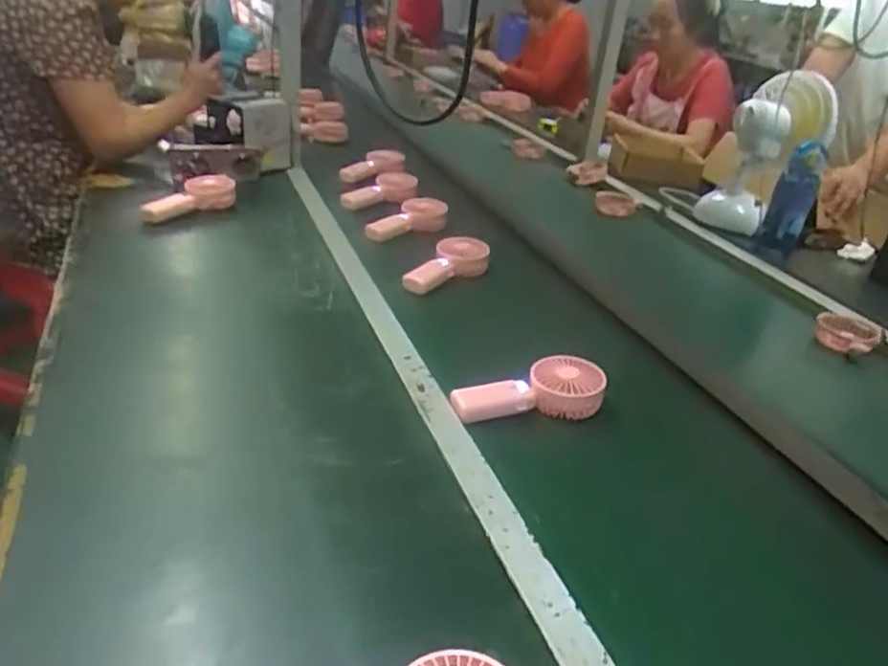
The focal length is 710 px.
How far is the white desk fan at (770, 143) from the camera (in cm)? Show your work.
Opposite edges: (823, 77), (700, 222)
Real size ≈ 38.6 cm
Size in pixels = √((823 - 700)² + (222 - 77)²) = 190 px
Depth = focal length · real size / size in pixels = 710 · 38.6 / 190 = 144.2 cm
